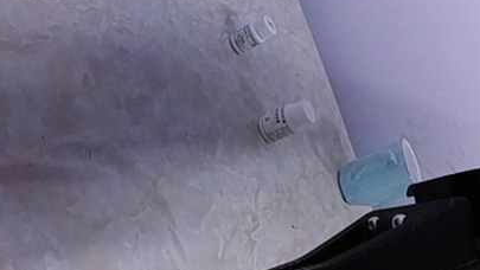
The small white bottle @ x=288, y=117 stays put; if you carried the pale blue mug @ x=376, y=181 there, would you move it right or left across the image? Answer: left
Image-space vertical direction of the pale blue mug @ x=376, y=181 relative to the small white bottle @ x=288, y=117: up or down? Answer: down
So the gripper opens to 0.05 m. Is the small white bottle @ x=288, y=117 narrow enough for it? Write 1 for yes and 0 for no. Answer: 1
